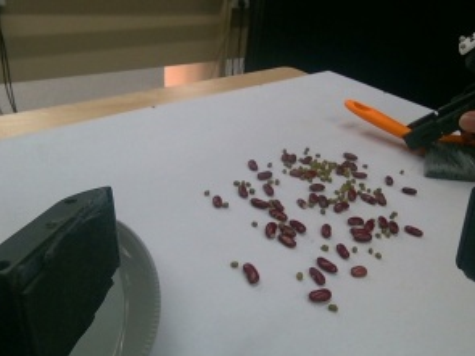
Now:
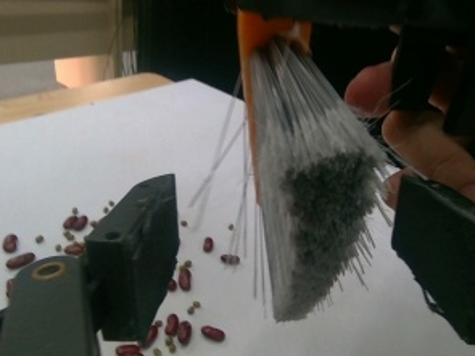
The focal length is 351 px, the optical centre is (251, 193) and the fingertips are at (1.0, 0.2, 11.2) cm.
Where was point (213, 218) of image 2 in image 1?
[386, 165]
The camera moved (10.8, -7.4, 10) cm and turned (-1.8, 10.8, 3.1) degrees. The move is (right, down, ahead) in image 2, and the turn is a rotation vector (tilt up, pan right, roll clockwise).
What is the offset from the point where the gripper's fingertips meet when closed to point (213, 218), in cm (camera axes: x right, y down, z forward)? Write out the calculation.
Same point in image 1: (386, 165)
Lens distortion: small
With the camera's turn undone = (386, 165) rotated by (1.8, -10.8, -3.1) degrees = (313, 150)
Disparity in x = 313 - 213 = 100 px
Pixels from centre = 313 - 251 = 62 px
Depth = (focal length * move right - pixels from centre * move ahead) / disparity = (351 * 10.8 - 62 * 10) / 100 = (3790.8 - 620) / 100 = 3170.8 / 100 = 31.7 cm
Right of the camera = (x - centre x) * depth / focal length = (213 - 251) * 31.7 / 351 = -3.4 cm
Down from the camera = (y - centre y) * depth / focal length = (218 - 193) * 31.7 / 351 = 2.3 cm
From the fingertips = (right, down, depth) - fingertips = (-3.4, 2.3, 31.7) - (1.0, 0.2, 11.2) = (-4.4, 2.1, 20.5) cm
Would the fingertips close on that exact spot? no
